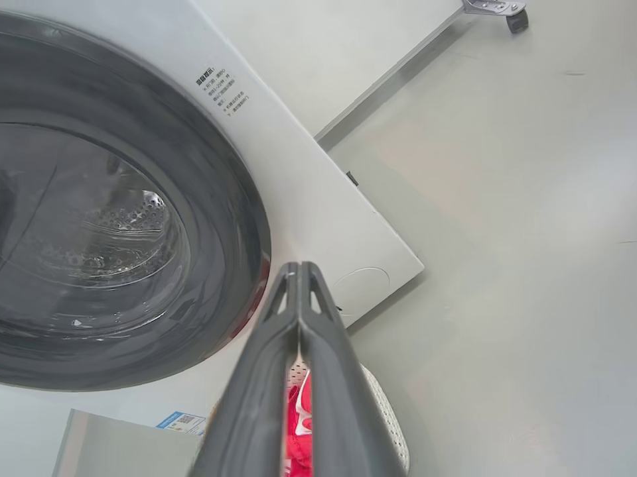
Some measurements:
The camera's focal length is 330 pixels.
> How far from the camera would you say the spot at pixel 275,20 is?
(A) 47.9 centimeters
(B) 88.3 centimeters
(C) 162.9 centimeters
B
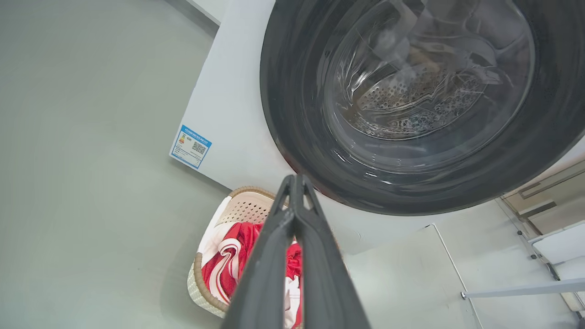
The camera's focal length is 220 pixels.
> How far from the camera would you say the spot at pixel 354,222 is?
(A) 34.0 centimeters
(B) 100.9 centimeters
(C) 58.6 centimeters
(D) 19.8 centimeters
C
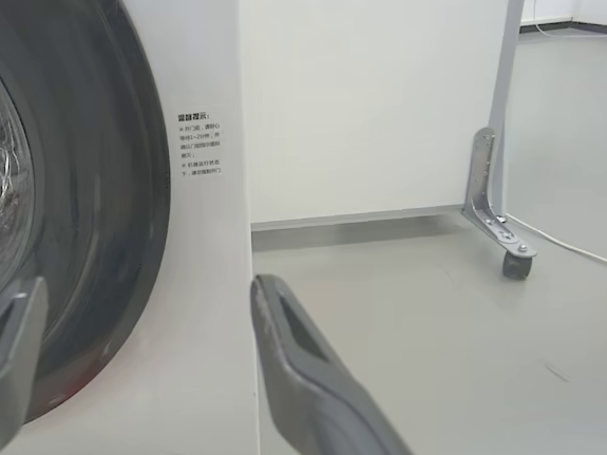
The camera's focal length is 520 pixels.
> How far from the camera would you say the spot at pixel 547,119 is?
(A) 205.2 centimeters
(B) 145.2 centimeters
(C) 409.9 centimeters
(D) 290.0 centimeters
A
